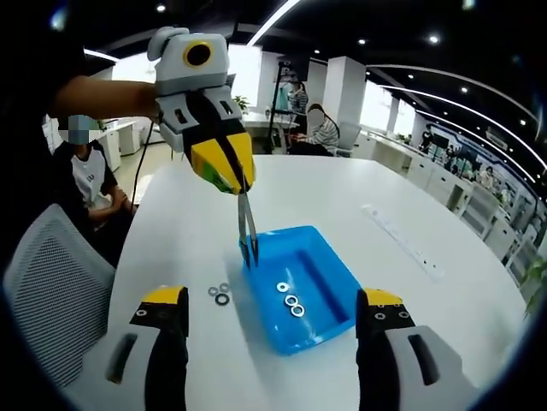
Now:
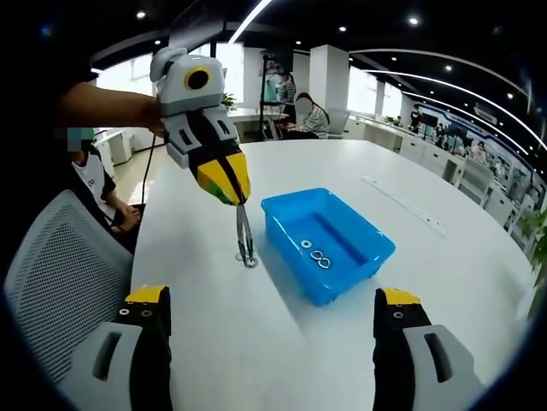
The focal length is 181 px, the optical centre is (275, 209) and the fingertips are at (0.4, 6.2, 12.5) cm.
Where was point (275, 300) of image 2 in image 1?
[240, 347]
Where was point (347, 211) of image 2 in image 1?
[332, 256]
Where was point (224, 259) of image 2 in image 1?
[198, 291]
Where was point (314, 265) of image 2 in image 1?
[286, 313]
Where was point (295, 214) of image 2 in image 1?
[277, 251]
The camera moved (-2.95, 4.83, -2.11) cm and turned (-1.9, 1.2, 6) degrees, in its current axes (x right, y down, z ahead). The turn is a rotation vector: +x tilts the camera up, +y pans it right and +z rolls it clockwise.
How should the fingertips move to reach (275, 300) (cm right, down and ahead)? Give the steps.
Match in image 1: (240, 347)
Lens distortion: too large to triangulate
Depth: about 18.9 cm
Right of the camera: about 0.1 cm
Down from the camera: about 10.5 cm
From the fingertips = (right, down, depth) - fingertips = (0.1, 10.5, 18.9) - (0.4, 6.2, 12.5) = (-0.3, 4.3, 6.4) cm
Between the fingers? no
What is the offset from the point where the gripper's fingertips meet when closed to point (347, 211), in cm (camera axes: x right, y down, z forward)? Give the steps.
Match in image 1: (332, 256)
Lens distortion: too large to triangulate
Depth: about 26.4 cm
Right of the camera: about 11.2 cm
Down from the camera: about 0.3 cm
From the fingertips = (right, down, depth) - fingertips = (11.2, 0.3, 26.4) - (0.4, 6.2, 12.5) = (10.8, -5.9, 13.9) cm
Between the fingers? no
